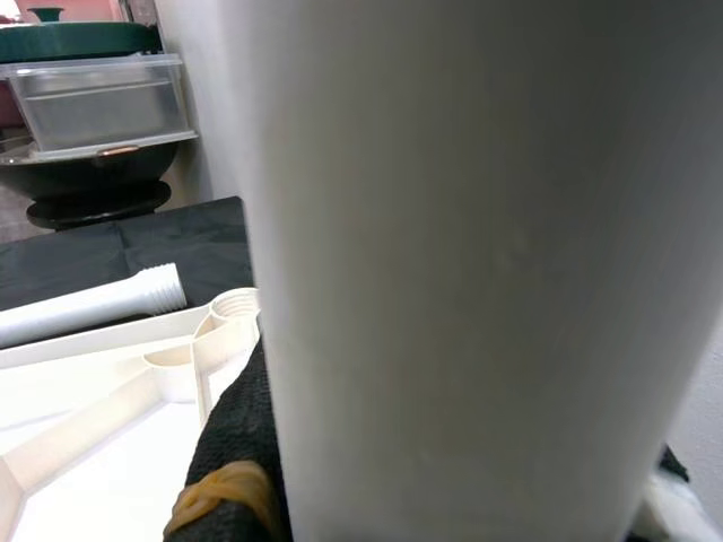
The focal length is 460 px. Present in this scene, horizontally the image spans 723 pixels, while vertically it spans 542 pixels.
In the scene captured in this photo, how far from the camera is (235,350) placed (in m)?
0.344

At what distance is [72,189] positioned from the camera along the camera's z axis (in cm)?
75.2

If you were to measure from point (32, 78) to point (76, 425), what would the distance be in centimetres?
62.2

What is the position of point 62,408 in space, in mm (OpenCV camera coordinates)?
(-201, 100, 305)

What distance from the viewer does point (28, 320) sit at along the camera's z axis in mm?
377

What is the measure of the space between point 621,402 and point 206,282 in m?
0.453

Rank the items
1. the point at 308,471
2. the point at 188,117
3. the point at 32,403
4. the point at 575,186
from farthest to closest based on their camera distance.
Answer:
the point at 188,117
the point at 32,403
the point at 308,471
the point at 575,186

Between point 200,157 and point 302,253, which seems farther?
point 200,157

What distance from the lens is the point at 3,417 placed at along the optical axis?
11.73 inches

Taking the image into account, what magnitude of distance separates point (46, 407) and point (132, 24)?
67.6 centimetres

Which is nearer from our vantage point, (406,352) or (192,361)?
(406,352)

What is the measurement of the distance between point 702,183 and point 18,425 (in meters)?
0.373

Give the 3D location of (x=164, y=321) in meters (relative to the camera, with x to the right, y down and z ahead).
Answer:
(-0.159, 0.049, 0.367)

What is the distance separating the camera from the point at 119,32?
73.1cm

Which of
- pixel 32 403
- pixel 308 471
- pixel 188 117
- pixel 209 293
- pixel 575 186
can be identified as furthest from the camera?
pixel 188 117

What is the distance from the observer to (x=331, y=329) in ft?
0.178

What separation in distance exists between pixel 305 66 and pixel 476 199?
21 millimetres

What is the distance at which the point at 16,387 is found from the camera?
0.310 m

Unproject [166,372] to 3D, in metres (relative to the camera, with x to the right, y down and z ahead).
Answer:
(-0.139, 0.079, 0.324)

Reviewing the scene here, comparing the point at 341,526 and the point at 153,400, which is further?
the point at 153,400

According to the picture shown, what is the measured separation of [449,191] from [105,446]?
31.6cm

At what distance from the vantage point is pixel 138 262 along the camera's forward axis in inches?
20.77

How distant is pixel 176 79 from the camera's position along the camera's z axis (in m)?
0.775
